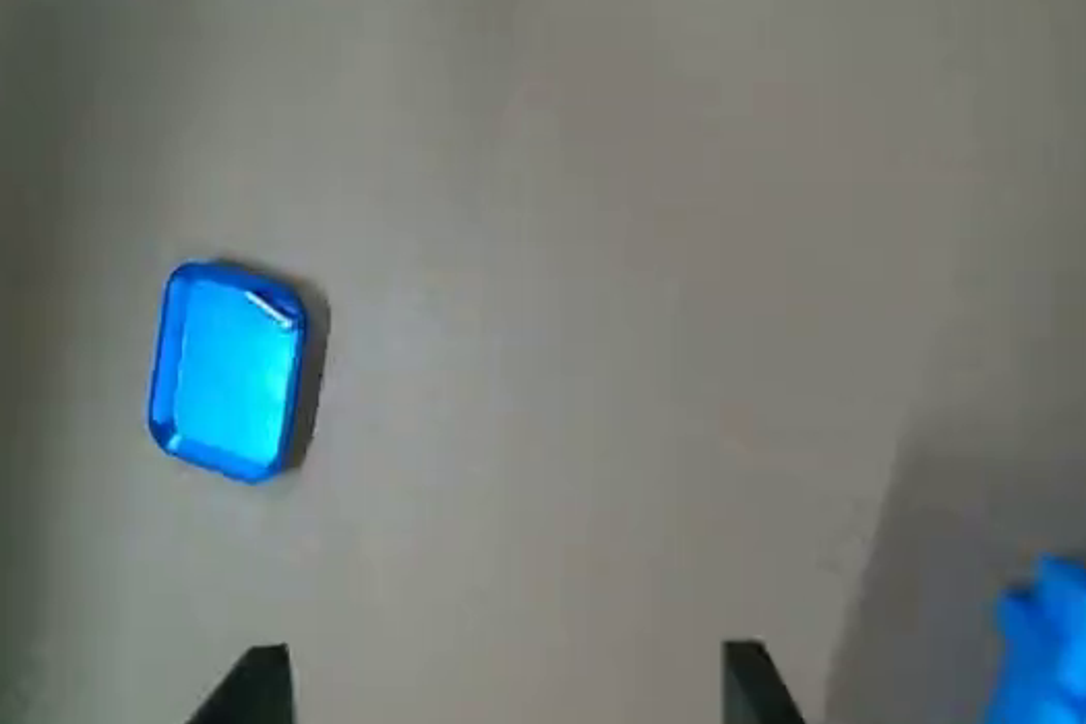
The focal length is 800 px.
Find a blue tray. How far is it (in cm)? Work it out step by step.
Pixel: (226, 379)
Edges: (212, 468), (242, 269)
Apparent size = sqrt((242 - 212)^2 + (468 - 269)^2) = 201 px
Real size ≈ 11.2 cm
Distance from the camera = focal length * real size / apparent size = 800 * 11.2 / 201 = 44.6 cm
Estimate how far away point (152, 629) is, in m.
0.484
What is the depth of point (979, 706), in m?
0.339
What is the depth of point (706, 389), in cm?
36.4
